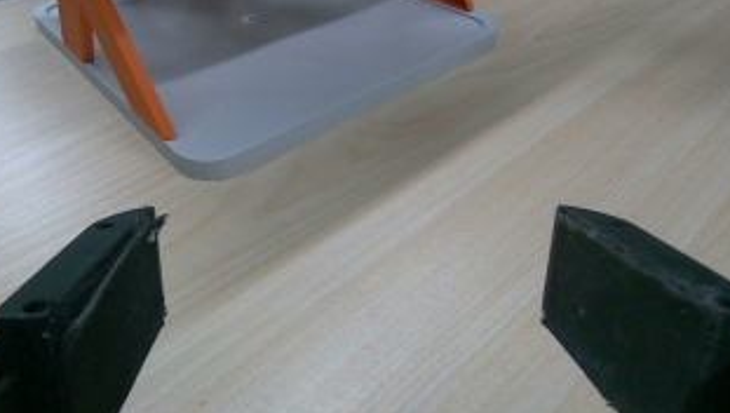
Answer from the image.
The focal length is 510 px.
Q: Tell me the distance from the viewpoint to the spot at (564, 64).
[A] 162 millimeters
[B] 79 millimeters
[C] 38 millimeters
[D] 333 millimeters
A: D
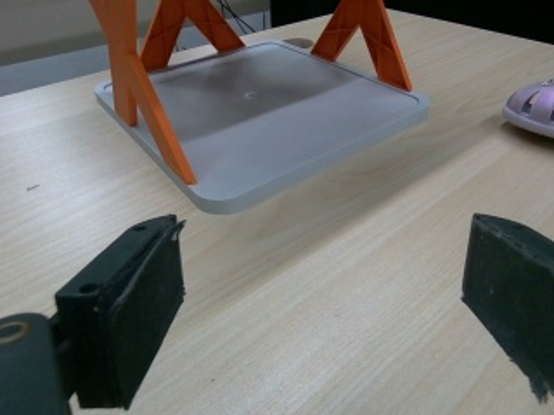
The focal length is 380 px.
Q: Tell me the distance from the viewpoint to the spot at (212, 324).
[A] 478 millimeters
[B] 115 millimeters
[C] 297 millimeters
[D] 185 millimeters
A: D
